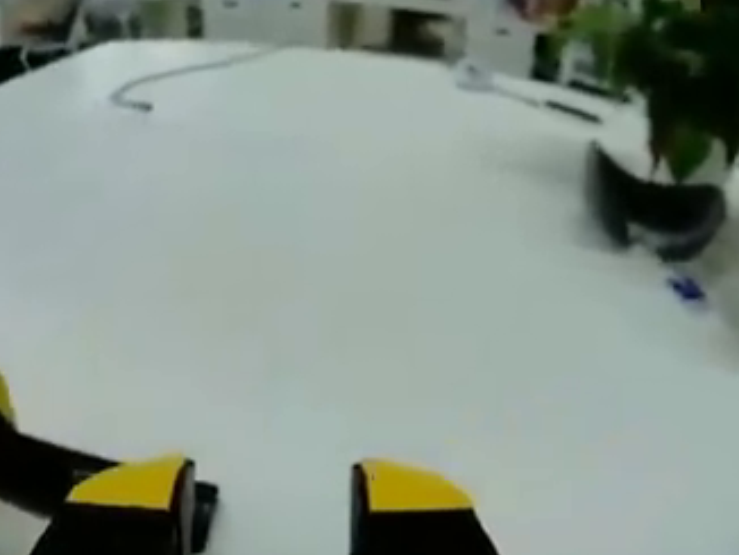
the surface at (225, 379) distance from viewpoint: 27.9 centimeters
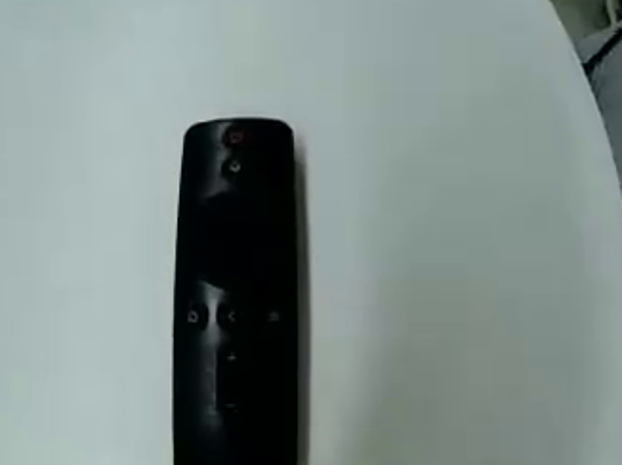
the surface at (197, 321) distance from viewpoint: 10.6 centimeters
